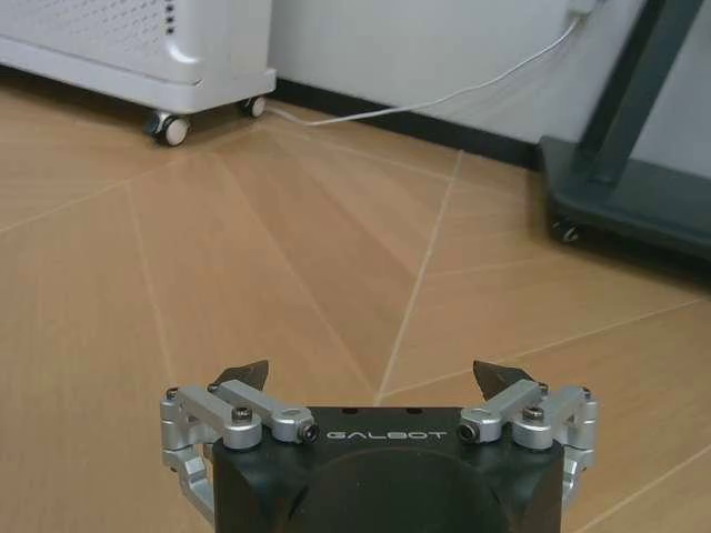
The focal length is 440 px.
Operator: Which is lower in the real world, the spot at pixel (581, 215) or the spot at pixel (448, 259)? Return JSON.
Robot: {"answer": "spot at pixel (448, 259)"}
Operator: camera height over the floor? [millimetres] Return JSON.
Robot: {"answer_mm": 264}
